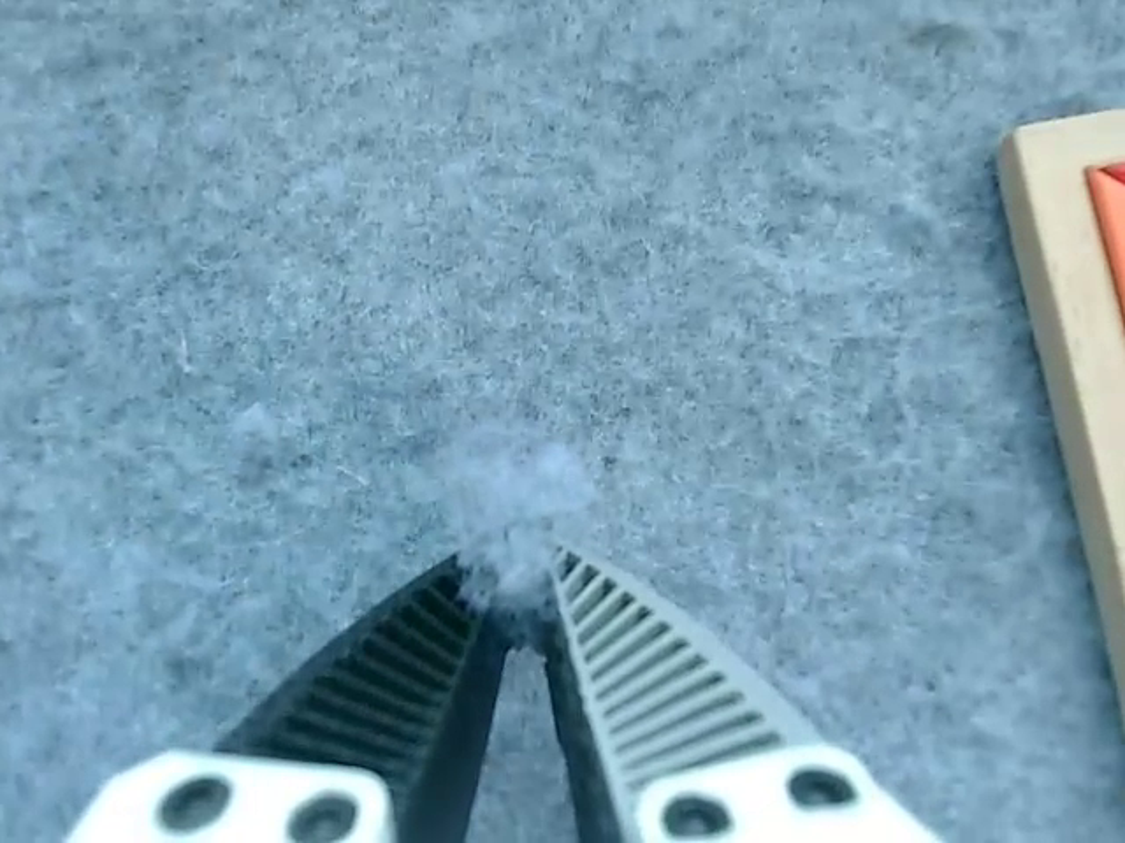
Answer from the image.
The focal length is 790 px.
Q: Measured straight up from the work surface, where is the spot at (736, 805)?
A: 62 mm
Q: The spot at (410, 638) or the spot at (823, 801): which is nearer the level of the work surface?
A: the spot at (410, 638)
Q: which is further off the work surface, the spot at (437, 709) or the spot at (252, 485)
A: the spot at (437, 709)
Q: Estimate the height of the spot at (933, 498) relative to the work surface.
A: 0 mm
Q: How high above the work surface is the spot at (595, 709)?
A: 45 mm
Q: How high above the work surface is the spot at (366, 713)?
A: 46 mm
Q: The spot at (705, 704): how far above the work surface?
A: 46 mm
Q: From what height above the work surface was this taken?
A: 137 mm
